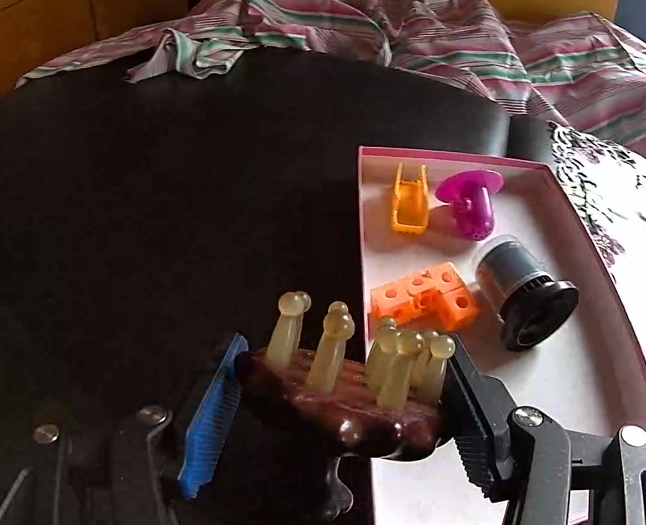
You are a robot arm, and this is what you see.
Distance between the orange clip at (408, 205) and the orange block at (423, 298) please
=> 8.8 cm.
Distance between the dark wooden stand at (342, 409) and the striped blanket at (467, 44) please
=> 72.0 cm.
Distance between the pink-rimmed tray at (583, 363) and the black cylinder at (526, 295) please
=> 8.3 cm.
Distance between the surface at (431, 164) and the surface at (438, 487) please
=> 25.6 cm.
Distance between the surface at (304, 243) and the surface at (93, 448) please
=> 23.2 cm.
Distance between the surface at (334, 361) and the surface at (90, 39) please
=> 107.6 cm.
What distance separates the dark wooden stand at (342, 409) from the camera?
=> 8.4 cm.
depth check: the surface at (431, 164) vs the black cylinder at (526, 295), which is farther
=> The surface at (431, 164).
